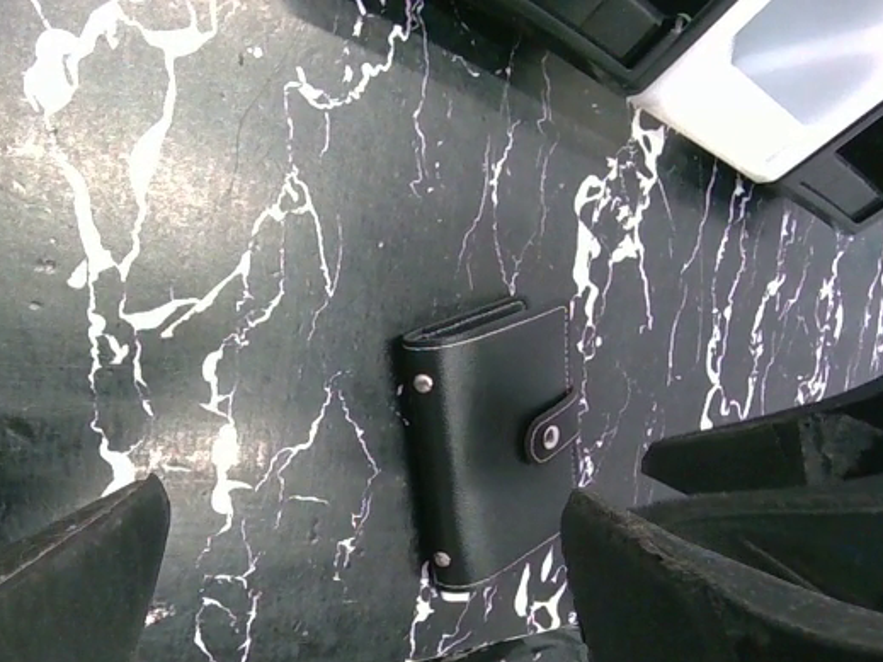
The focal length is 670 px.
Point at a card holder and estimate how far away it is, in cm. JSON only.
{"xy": [485, 375], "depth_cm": 24.3}
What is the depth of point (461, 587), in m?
0.264
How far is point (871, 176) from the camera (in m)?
0.371
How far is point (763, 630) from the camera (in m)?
0.072
